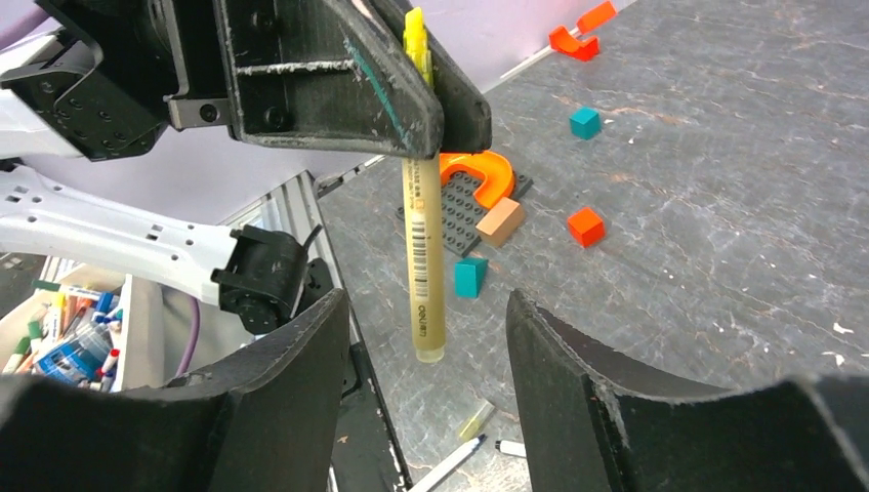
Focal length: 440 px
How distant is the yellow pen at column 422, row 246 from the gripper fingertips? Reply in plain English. My estimate: 24 mm.
